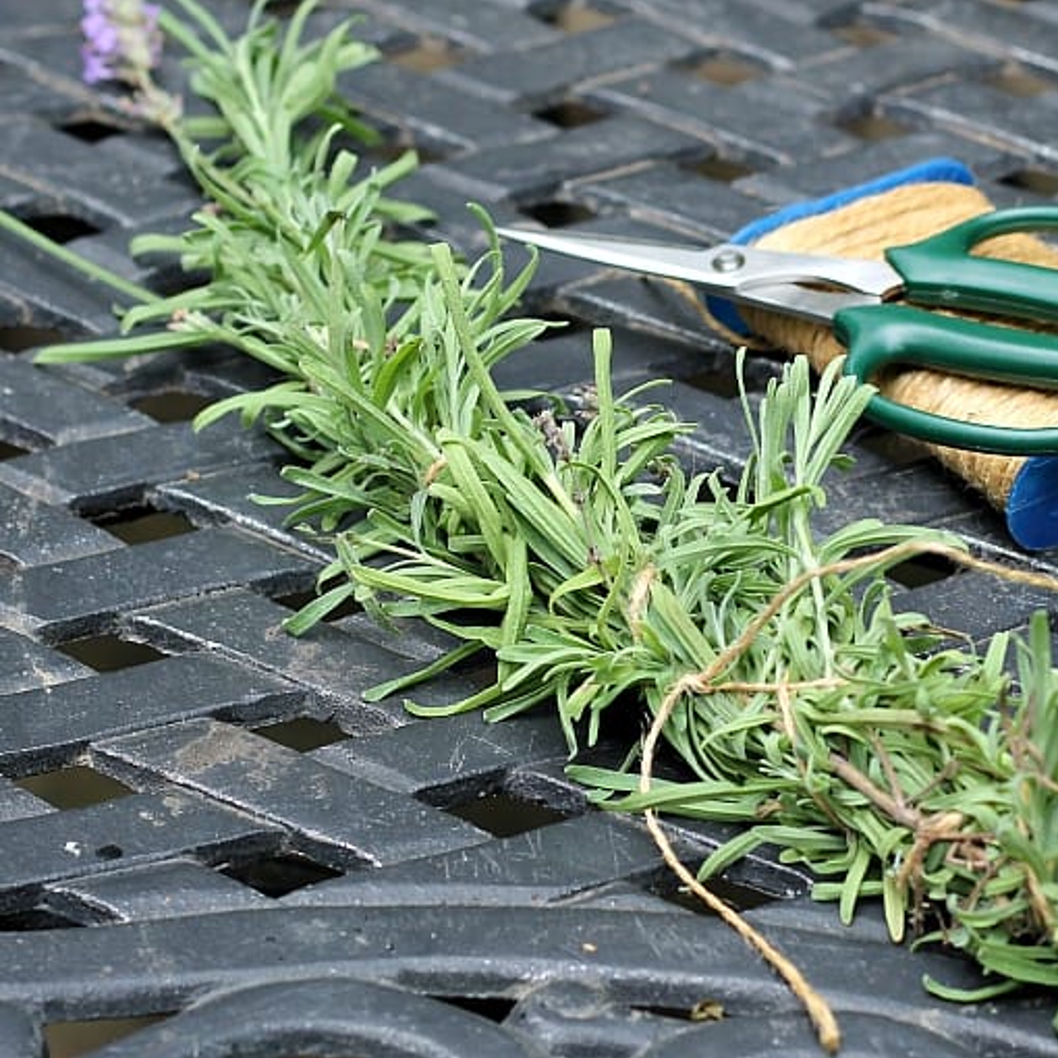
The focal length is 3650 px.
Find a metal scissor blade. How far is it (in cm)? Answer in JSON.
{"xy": [725, 264], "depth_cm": 83.2}
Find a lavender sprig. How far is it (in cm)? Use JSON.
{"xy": [125, 46], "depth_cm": 93.7}
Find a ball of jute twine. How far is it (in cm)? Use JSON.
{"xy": [928, 384], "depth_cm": 80.0}
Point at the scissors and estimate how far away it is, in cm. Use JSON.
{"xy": [986, 293], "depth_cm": 81.0}
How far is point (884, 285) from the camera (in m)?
0.820
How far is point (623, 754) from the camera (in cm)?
72.5
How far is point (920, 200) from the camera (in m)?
0.857
